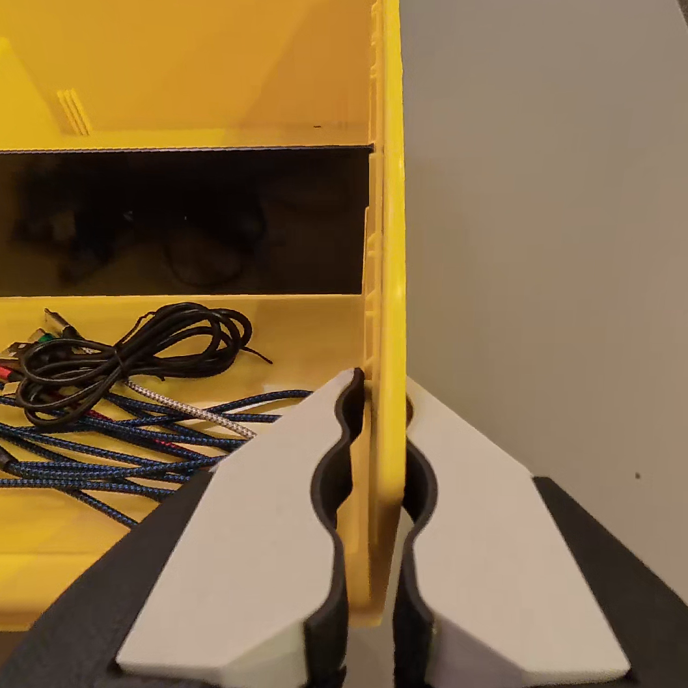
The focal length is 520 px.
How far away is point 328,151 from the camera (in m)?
0.19

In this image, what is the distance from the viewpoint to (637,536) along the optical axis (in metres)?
0.18

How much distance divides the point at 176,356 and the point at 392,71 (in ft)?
0.47

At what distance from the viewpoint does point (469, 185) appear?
0.30 meters

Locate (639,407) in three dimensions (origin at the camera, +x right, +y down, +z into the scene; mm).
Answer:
(124, 28, 210)

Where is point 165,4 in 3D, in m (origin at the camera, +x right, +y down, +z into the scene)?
(-0.086, -0.163, 0.296)

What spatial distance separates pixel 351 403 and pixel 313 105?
0.25 metres

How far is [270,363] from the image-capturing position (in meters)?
0.23

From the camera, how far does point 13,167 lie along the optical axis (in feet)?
0.68

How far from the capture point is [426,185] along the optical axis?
30.1cm

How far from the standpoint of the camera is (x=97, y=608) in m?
0.07

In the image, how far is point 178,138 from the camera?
0.34 m

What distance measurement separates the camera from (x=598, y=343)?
0.757 feet

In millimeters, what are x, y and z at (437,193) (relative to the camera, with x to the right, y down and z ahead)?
(52, -77, 297)
